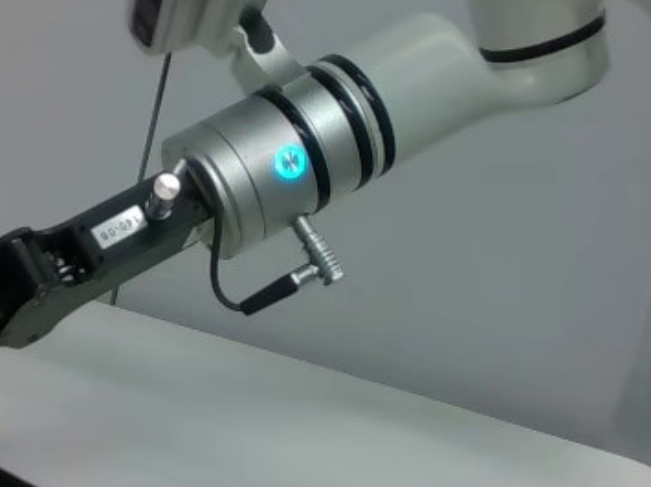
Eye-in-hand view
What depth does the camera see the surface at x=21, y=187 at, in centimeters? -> 85.5 centimeters.
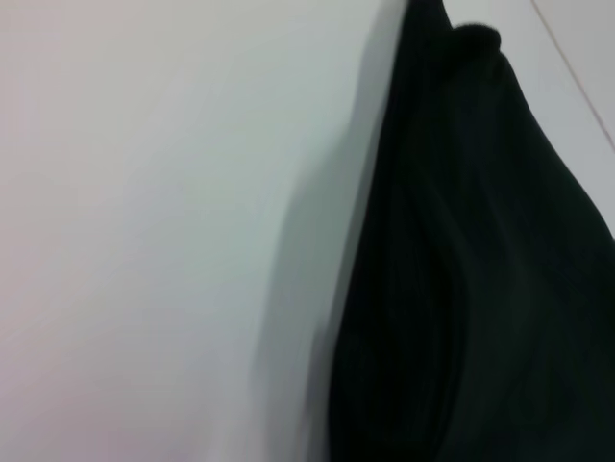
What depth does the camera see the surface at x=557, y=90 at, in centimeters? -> 41.6 centimeters.
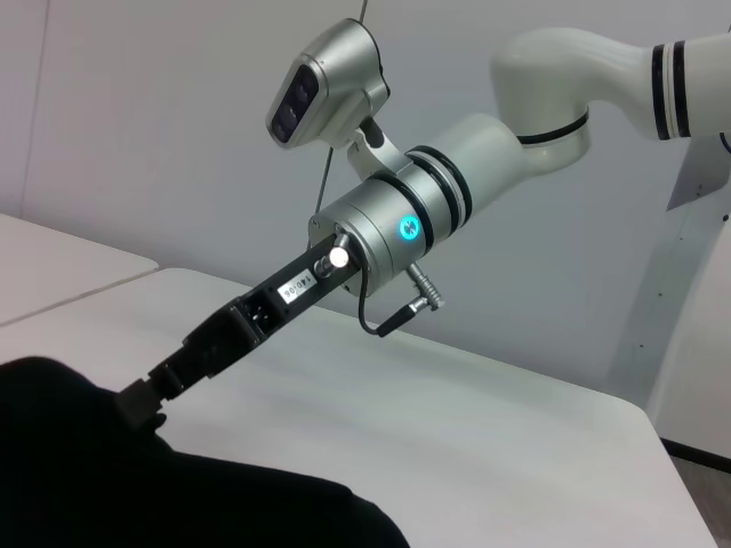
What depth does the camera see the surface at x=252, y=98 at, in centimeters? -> 83.8 centimeters.
